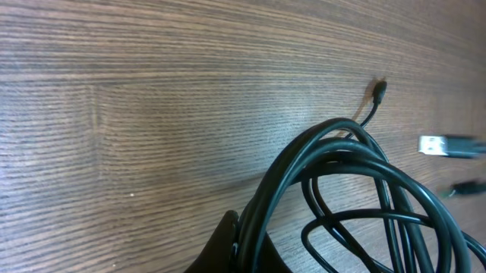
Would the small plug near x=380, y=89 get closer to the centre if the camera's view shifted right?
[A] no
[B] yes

B

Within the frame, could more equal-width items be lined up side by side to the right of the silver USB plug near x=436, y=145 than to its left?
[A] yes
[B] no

B

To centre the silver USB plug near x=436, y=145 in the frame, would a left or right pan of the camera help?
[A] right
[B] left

A

